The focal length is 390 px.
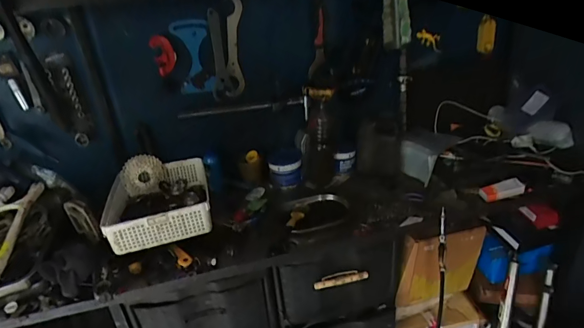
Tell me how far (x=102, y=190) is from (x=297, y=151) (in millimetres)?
607

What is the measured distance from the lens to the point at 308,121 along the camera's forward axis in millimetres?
1254

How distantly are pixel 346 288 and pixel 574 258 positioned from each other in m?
0.731

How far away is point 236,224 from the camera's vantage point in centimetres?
102.1

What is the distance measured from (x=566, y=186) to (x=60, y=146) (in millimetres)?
1372

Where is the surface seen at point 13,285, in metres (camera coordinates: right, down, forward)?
(-0.548, 0.239, 0.759)

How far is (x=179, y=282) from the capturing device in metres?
0.856

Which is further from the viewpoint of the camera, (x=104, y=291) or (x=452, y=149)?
(x=452, y=149)

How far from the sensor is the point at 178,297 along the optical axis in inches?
34.71

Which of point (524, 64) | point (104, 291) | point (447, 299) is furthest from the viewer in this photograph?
point (447, 299)

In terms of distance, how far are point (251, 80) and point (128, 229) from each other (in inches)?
20.85

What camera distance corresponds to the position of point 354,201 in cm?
109.8

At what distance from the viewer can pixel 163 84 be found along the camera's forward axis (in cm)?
106.7

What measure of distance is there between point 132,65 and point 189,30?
17.9 cm

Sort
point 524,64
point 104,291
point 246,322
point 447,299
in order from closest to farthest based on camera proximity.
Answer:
point 104,291 < point 246,322 < point 524,64 < point 447,299

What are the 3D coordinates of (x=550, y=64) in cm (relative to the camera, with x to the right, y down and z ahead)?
(71.8, -27.5, 106.7)

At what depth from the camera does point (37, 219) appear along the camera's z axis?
0.911 meters

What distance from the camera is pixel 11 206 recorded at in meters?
0.943

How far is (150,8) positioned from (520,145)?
42.98 inches

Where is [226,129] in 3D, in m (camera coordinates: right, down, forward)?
(-0.211, -0.109, 1.236)

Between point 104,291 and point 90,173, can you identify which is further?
point 90,173

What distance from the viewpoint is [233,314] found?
3.114 feet

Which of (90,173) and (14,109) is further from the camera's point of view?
(90,173)
